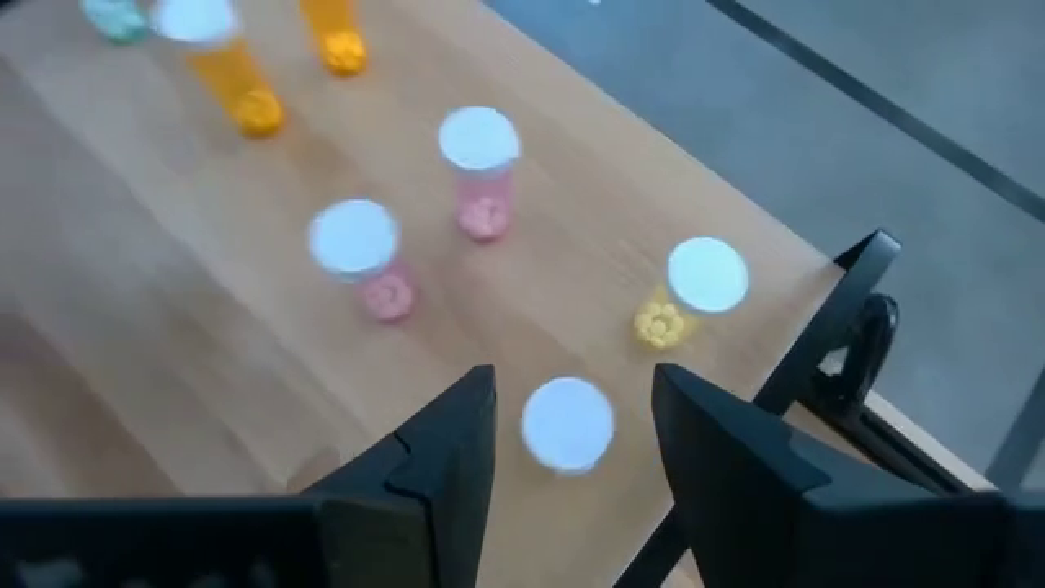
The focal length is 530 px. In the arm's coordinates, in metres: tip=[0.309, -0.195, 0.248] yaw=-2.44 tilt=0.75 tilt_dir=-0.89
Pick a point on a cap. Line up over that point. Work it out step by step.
Cap: at (567, 414)
Spot straight below the gripper: (565, 422)
Gap right in the picture ~ 0.001 m
Gap up in the picture ~ 0.003 m
Picture right, in the arm's axes = (cos(yaw), sin(yaw)) = (cos(-2.44), sin(-2.44)) = (-0.764, -0.645)
Picture up, in the arm's axes = (-sin(yaw), cos(yaw)) = (0.645, -0.764)
Move = gap right * picture right + gap up * picture up = 0.001 * (-0.764, -0.645) + 0.003 * (0.645, -0.764) = (0.001, -0.003) m
New position = tip + move = (0.309, -0.195) + (0.001, -0.003) = (0.310, -0.198) m
Distance to move = sqrt(0.001**2 + (-0.003)**2) = 0.003 m
Already lined up (within 0.02 m)? 0.003 < 0.02, so yes
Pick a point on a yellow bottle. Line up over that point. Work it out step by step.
Yellow bottle: at (198, 35)
Spot straight below the gripper: (565, 422)
Gap right in the picture ~ -0.135 m
Gap up in the picture ~ 0.138 m
Picture right, in the arm's axes = (cos(yaw), sin(yaw)) = (cos(-2.44), sin(-2.44)) = (-0.764, -0.645)
Picture up, in the arm's axes = (-sin(yaw), cos(yaw)) = (0.645, -0.764)
Move = gap right * picture right + gap up * picture up = -0.135 * (-0.764, -0.645) + 0.138 * (0.645, -0.764) = (0.192, -0.018) m
New position = tip + move = (0.309, -0.195) + (0.192, -0.018) = (0.501, -0.213) m
Distance to move = sqrt(0.192**2 + (-0.018)**2) = 0.193 m
Already lined up (within 0.02 m)? 0.193 >= 0.02, so no
